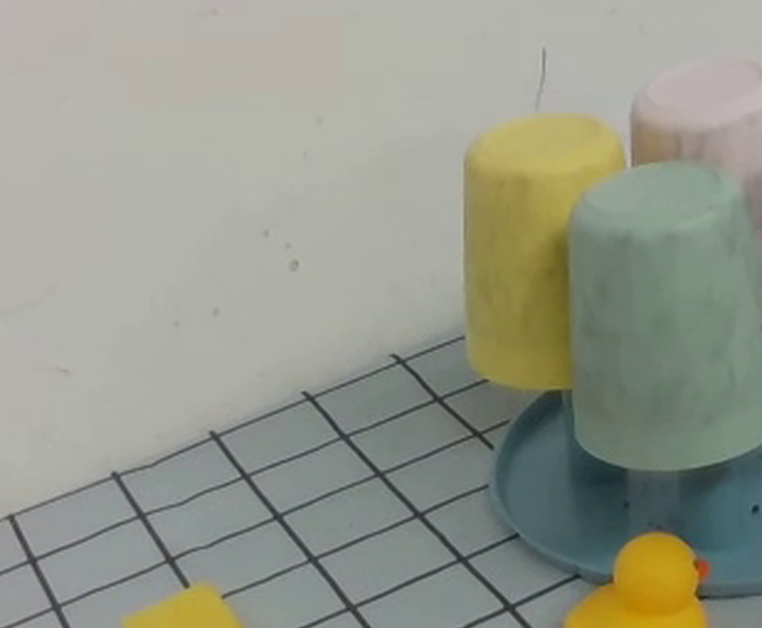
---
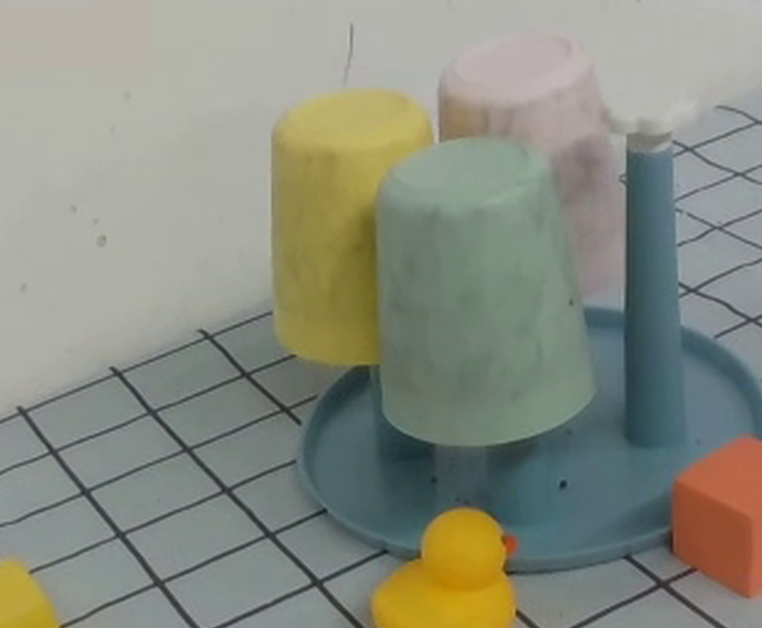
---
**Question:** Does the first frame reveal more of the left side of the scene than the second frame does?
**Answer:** yes

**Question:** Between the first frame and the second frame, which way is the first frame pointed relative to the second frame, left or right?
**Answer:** left

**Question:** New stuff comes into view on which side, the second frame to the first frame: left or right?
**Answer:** left

